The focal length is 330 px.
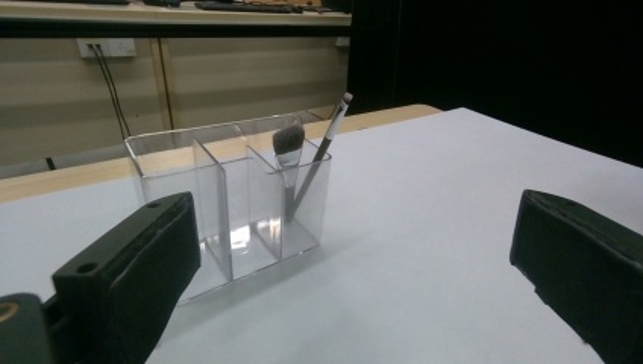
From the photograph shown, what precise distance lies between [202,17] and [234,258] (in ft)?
4.235

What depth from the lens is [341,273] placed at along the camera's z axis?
0.859ft

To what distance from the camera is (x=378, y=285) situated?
10.04 inches

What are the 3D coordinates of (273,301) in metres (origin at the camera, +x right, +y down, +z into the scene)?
(-0.034, 0.084, 0.233)

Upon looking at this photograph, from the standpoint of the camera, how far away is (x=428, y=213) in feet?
1.138

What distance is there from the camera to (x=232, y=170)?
0.197 meters

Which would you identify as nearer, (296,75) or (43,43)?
(43,43)

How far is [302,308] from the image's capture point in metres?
0.231

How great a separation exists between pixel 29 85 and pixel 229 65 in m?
0.711

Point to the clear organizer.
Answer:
(228, 205)

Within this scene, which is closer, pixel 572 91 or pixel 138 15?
pixel 572 91

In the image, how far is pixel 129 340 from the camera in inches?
2.40

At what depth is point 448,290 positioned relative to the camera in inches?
10.09

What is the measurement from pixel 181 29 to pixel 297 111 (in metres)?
0.959

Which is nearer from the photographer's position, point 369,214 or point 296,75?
point 369,214

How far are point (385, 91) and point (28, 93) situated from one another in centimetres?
135.0

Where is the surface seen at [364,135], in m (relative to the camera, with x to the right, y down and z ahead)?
(0.067, -0.073, 0.516)

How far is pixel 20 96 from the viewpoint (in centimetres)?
105.8
